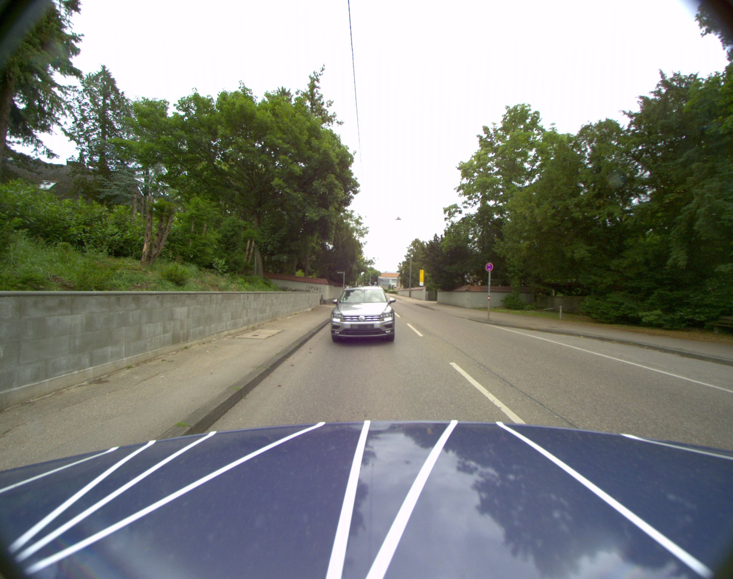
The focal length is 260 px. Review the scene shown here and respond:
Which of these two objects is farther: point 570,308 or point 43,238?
point 570,308

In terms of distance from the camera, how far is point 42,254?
5.19 metres

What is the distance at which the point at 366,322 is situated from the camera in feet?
22.1

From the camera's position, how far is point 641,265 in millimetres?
10945

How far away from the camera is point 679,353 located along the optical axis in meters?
7.03

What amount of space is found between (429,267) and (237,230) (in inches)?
897

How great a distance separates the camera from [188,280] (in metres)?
7.45

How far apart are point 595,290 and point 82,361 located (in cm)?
1789

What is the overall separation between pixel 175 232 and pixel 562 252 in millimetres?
17645

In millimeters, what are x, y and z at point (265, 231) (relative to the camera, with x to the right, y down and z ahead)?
(-7408, -4390, 18617)

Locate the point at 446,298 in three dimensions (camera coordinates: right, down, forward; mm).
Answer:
(8549, 653, 27866)

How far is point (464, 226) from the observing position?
21.4 metres

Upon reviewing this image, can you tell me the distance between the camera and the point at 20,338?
2897 mm

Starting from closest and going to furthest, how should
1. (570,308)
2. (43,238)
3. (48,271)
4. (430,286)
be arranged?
(48,271) → (43,238) → (570,308) → (430,286)

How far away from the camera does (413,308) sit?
21.9 m

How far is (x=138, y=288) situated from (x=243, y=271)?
7.52m

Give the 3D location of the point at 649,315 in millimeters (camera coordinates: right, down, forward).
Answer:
(11651, 978, 10663)

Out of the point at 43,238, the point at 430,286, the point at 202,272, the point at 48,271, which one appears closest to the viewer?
the point at 48,271

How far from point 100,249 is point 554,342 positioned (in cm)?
1405

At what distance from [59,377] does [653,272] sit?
18.8 metres

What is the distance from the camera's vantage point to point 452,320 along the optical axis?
46.8ft

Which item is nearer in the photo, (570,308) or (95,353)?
(95,353)

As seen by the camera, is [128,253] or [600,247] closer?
[128,253]
